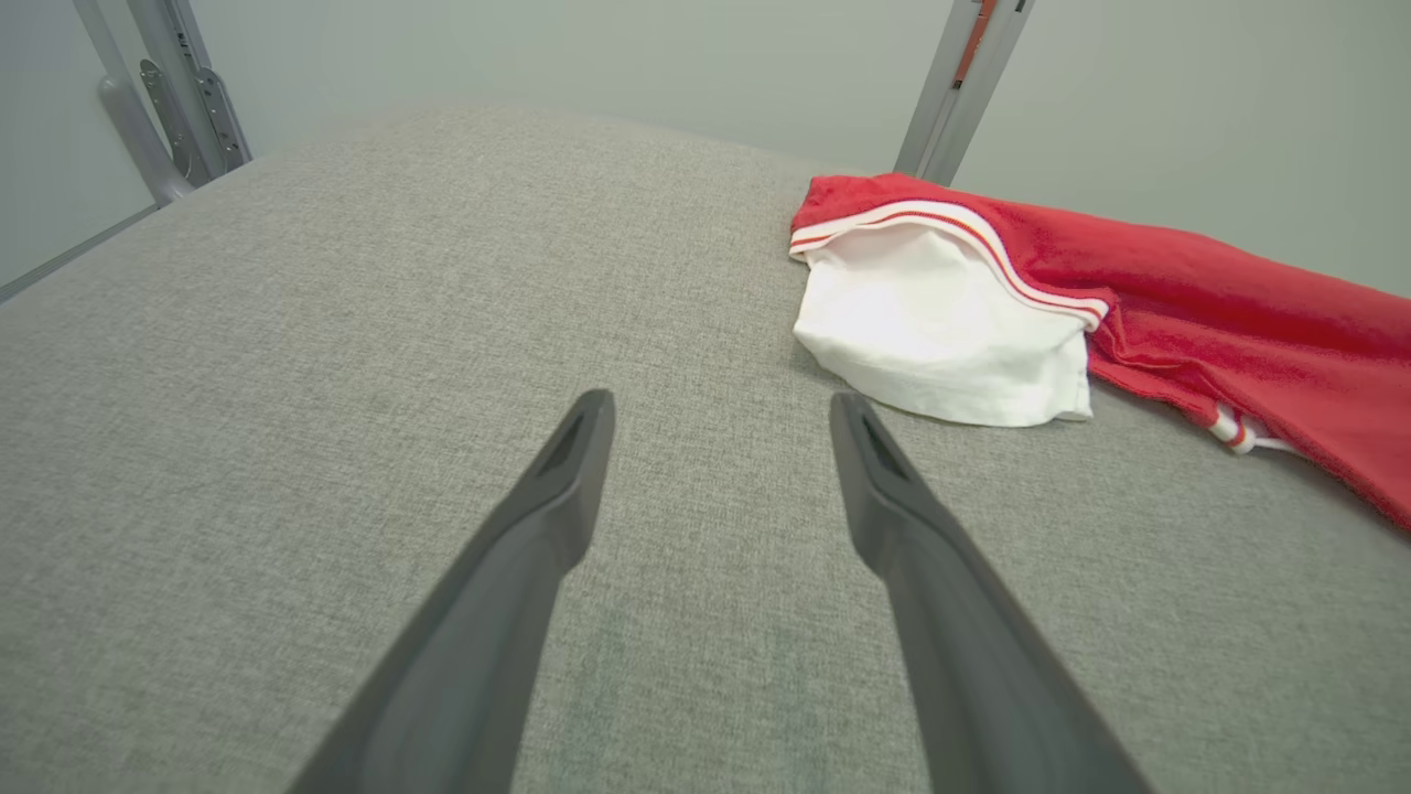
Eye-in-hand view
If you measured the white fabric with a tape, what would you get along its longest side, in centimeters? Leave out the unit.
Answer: 11.7
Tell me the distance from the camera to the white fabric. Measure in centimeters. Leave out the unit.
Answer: 21.1
